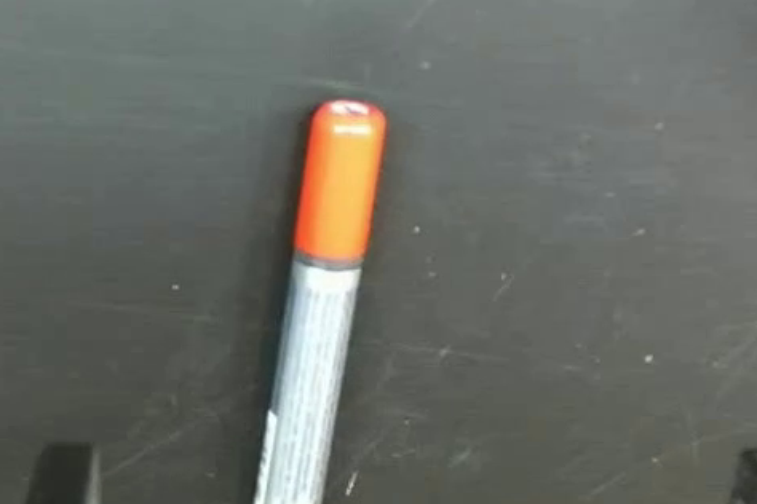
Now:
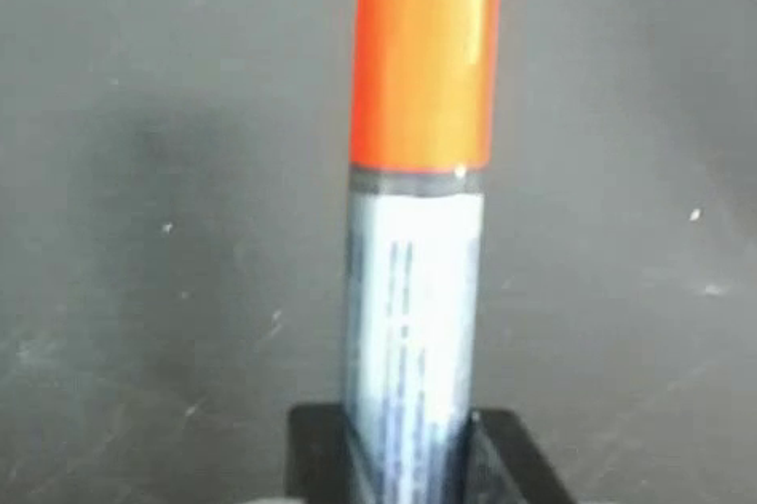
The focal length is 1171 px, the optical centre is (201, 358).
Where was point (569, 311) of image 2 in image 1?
[733, 238]
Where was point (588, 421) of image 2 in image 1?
[750, 315]
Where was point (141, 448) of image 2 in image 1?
[408, 383]
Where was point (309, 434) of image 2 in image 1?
on the gripper
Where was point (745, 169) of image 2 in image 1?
out of view
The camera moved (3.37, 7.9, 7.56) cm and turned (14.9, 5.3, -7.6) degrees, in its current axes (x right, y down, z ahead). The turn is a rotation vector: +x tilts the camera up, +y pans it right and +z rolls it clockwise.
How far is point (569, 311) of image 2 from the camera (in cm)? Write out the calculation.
Same point in image 1: (733, 238)
Lens distortion: small
With the camera's turn undone = (733, 238) rotated by (-14.9, -5.3, 7.6) degrees = (605, 606)
Disparity in y = 606 - 311 = 295 px
Pixels from centre = 606 - 358 = 248 px
Depth = (focal length · move down - pixels from centre · move ahead) / disparity = (1171 · 7.9 - 248 · 7.56) / 295 = (9250.9 - 1874.88) / 295 = 7376.02 / 295 = 25.0 cm
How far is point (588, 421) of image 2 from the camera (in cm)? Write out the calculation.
Same point in image 1: (750, 315)
Lens distortion: small
With the camera's turn undone = (750, 315) rotated by (-14.9, -5.3, 7.6) degrees = (619, 686)
Disparity in y = 686 - 421 = 265 px
Pixels from centre = 686 - 358 = 328 px
Depth = (focal length · move down - pixels from centre · move ahead) / disparity = (1171 · 7.9 - 328 · 7.56) / 265 = (9250.9 - 2479.68) / 265 = 6771.22 / 265 = 25.6 cm
